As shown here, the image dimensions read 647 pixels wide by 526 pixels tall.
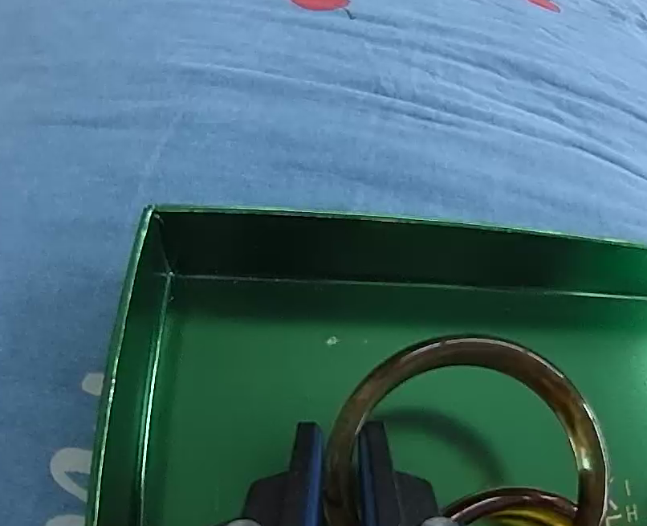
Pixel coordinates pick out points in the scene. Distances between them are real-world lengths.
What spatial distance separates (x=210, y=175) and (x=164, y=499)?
0.127 meters

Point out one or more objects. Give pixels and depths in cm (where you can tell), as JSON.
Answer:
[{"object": "green tray", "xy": [156, 376], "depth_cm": 14.2}, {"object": "blue bedspread", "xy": [269, 87], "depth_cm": 24.1}, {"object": "amber bangle", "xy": [469, 432]}]

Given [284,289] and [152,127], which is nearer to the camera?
[284,289]

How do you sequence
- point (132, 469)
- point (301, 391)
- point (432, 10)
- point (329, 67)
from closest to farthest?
point (132, 469) → point (301, 391) → point (329, 67) → point (432, 10)

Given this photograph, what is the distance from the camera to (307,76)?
0.252 m

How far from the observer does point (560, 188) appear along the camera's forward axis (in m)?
0.226

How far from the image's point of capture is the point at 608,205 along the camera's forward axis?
0.737 ft

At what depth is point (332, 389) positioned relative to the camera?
0.148 m

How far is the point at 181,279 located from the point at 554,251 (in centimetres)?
12.9

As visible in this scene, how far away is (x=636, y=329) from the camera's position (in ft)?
0.569

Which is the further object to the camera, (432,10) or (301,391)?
(432,10)

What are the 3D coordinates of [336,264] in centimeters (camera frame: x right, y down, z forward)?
(0.4, 0.1, 16.3)

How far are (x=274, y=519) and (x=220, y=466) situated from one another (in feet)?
0.172

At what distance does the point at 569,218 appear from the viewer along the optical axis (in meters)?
0.213

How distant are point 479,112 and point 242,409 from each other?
203mm

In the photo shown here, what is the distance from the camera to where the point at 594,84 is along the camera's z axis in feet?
1.025

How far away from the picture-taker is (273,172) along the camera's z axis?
20.2cm

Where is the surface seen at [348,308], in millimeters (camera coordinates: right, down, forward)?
(8, 15, 164)
